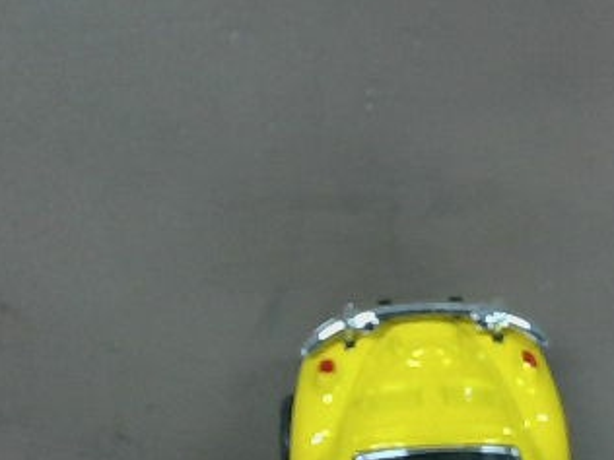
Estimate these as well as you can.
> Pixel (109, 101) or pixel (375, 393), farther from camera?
pixel (109, 101)
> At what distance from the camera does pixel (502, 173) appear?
16.4 cm
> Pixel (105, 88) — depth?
16.4 cm
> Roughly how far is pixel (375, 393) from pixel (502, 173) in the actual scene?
4.9 cm
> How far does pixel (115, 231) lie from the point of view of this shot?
16.7 cm
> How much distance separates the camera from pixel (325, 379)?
14.8 cm
